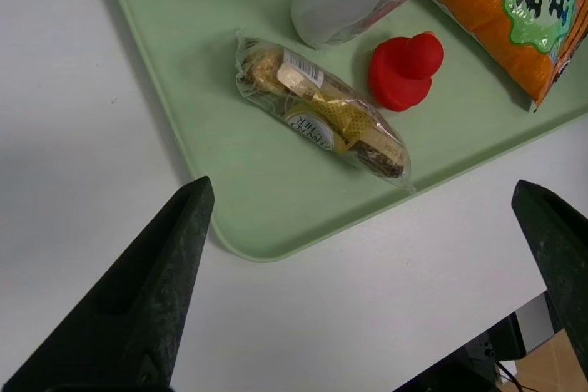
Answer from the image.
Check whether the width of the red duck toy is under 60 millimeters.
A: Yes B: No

A

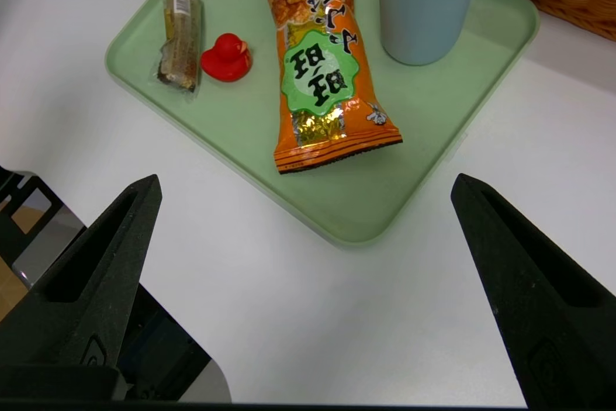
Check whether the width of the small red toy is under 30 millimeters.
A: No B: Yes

A

